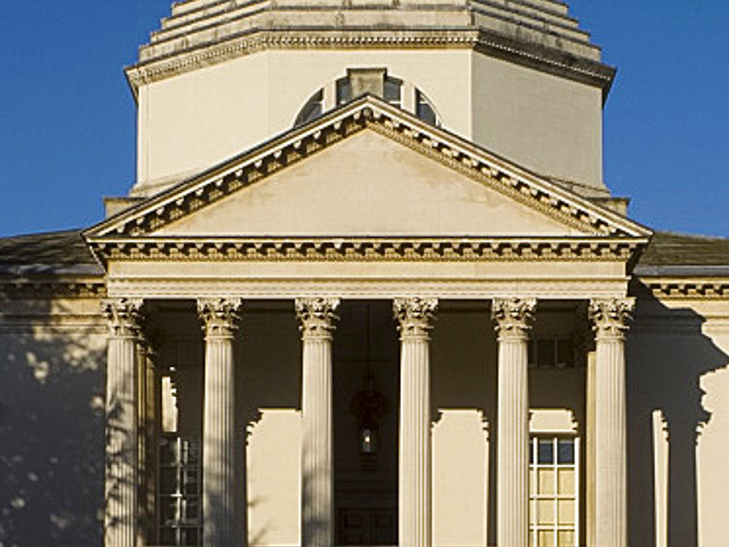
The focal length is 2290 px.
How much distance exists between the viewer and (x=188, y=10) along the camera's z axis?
4689 centimetres

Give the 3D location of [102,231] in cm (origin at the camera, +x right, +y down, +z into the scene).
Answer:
(-425, -68, 3717)

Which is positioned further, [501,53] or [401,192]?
[501,53]

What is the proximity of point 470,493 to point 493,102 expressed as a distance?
8370 mm

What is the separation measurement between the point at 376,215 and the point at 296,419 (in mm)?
4659

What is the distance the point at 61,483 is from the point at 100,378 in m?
1.98

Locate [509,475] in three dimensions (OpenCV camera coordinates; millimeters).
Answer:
(2330, 3260, 36962)

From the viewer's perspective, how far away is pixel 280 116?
43.8 metres

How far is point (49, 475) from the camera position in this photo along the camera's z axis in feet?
132

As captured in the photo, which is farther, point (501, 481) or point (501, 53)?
point (501, 53)

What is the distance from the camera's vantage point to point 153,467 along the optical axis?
38.9 m

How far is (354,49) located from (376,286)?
7.99 m

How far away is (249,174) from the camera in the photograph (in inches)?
1470

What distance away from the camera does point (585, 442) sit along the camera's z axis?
3913 centimetres

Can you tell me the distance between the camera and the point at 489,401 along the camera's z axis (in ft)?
132

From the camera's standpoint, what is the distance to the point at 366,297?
37.4 meters

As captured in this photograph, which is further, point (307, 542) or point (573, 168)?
point (573, 168)

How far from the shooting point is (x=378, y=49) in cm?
4388

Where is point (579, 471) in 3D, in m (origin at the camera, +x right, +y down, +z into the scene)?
(3.68, 3.39, 39.25)

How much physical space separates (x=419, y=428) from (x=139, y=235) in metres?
5.52

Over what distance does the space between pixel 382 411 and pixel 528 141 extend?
673cm
